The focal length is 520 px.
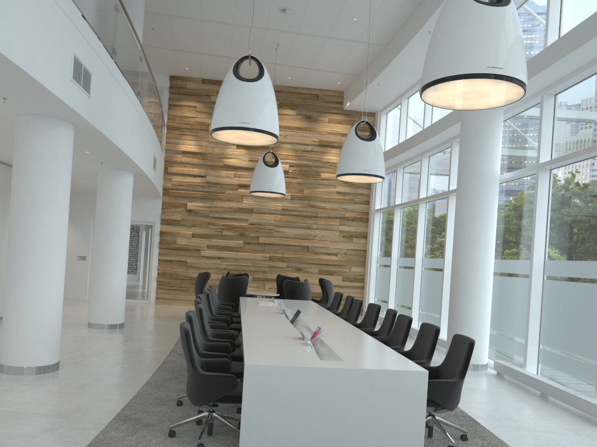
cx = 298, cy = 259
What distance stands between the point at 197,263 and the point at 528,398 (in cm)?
1053

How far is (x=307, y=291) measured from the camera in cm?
1125

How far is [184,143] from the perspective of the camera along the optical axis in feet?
49.6

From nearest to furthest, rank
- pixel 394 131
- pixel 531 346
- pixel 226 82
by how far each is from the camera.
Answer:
pixel 226 82
pixel 531 346
pixel 394 131

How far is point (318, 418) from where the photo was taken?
4.12 m

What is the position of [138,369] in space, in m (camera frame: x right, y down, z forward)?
(-2.11, 1.45, 6.81)

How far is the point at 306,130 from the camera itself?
15376 millimetres

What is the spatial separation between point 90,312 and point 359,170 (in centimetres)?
581

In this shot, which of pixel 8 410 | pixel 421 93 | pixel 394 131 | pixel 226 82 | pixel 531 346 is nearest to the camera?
pixel 421 93

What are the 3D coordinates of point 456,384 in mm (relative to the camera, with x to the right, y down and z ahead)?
(1367, 1083, 4465)

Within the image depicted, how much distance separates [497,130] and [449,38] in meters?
4.48

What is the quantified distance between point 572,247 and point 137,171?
25.2ft

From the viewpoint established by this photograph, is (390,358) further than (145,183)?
No

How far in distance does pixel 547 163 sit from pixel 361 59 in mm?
7041

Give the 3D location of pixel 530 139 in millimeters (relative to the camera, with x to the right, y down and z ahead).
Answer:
(3628, -1866, 8075)

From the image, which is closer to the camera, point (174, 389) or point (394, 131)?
point (174, 389)

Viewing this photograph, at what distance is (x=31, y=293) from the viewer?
613 centimetres

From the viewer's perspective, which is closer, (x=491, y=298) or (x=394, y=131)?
(x=491, y=298)

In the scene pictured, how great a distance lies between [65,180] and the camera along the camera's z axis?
6.37 m

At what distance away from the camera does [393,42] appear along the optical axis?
11549mm

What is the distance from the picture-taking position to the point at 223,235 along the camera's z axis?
50.0 feet

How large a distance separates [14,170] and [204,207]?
29.6 feet

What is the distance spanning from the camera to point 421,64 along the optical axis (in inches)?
460
